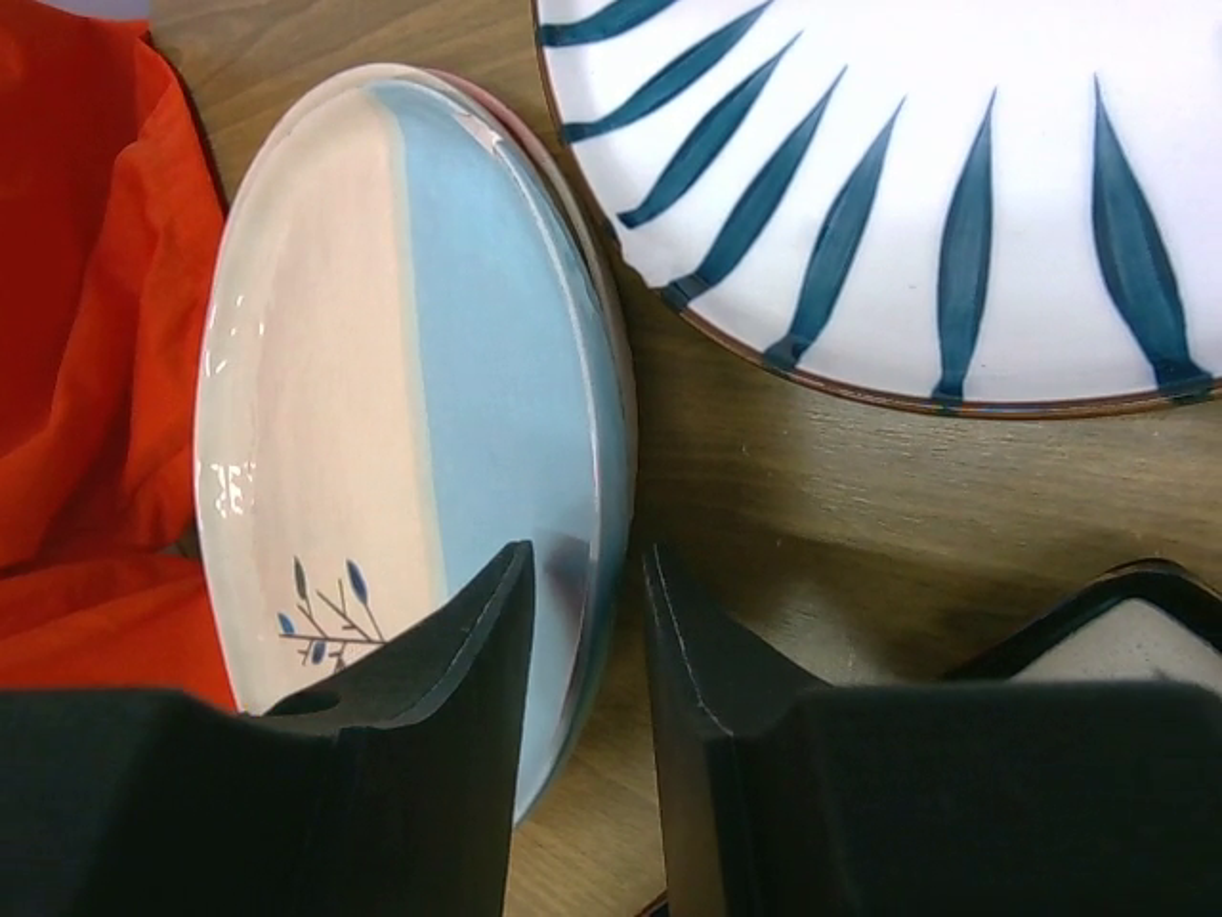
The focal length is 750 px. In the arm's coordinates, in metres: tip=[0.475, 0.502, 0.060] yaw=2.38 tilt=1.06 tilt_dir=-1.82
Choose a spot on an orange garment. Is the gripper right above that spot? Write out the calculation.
Orange garment: pixel (107, 195)
Spot straight below the gripper: (688, 545)
Offset right in the image ≈ -0.299 m
Offset up in the image ≈ 0.144 m
Image right, in the arm's axes = (cos(yaw), sin(yaw)) = (cos(2.38), sin(2.38)) = (-0.724, 0.690)
Image up, in the arm's axes = (-sin(yaw), cos(yaw)) = (-0.690, -0.724)
Move = offset right × image right + offset up × image up = -0.299 × (-0.724, 0.690) + 0.144 × (-0.690, -0.724) = (0.117, -0.311) m
New position = tip + move = (0.475, 0.502) + (0.117, -0.311) = (0.592, 0.191) m
Distance to move = √(0.117² + (-0.311)²) = 0.332 m
Lined up (within 0.02 m)? 0.332 ≥ 0.02, so no
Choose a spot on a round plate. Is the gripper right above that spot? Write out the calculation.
Round plate: pixel (951, 209)
Spot straight below the gripper: (688, 545)
Offset right in the image ≈ 0.063 m
Offset up in the image ≈ 0.063 m
Image right, in the arm's axes = (cos(yaw), sin(yaw)) = (cos(2.38), sin(2.38)) = (-0.724, 0.690)
Image up, in the arm's axes = (-sin(yaw), cos(yaw)) = (-0.690, -0.724)
Move = offset right × image right + offset up × image up = 0.063 × (-0.724, 0.690) + 0.063 × (-0.690, -0.724) = (-0.089, -0.002) m
New position = tip + move = (0.475, 0.502) + (-0.089, -0.002) = (0.386, 0.500) m
Distance to move = √((-0.089)² + (-0.002)²) = 0.089 m
Lined up (within 0.02 m)? 0.089 ≥ 0.02, so no
